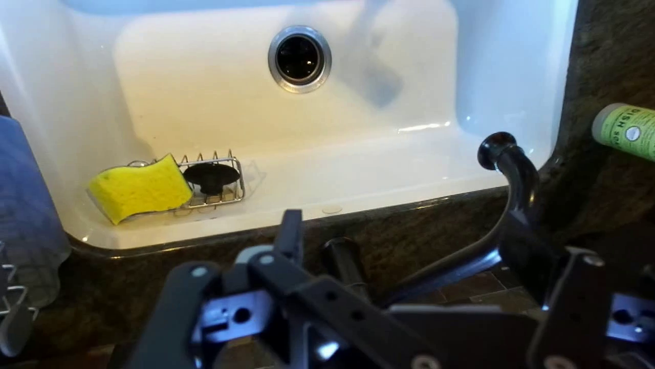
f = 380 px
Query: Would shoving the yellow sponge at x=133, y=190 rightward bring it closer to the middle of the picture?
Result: yes
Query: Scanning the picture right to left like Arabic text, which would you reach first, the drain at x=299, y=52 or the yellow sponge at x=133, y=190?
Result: the drain
